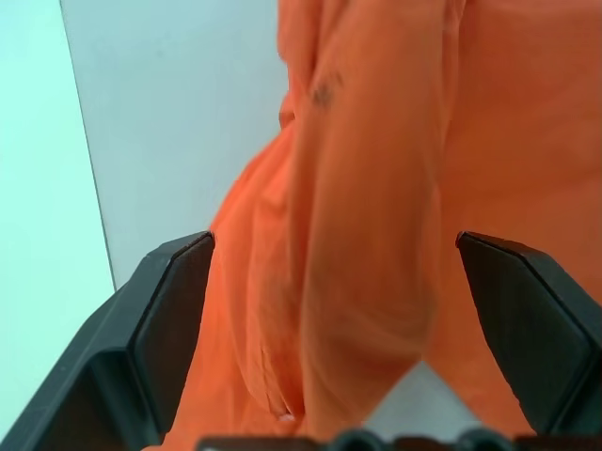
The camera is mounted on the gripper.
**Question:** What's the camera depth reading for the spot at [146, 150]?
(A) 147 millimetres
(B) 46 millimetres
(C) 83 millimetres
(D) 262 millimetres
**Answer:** D

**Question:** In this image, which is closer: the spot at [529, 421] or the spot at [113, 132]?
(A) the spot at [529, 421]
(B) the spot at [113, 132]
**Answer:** A

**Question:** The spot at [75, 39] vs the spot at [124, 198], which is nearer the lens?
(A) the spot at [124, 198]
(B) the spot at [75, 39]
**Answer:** A

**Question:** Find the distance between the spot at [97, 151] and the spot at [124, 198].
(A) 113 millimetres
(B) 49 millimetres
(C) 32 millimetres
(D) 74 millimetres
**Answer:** B

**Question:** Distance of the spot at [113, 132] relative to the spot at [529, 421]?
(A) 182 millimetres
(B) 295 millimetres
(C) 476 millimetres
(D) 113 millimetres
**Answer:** B

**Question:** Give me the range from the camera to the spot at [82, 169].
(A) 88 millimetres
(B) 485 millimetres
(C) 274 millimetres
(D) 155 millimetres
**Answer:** C

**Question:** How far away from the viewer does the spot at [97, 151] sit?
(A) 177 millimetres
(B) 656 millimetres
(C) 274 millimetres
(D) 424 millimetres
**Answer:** C

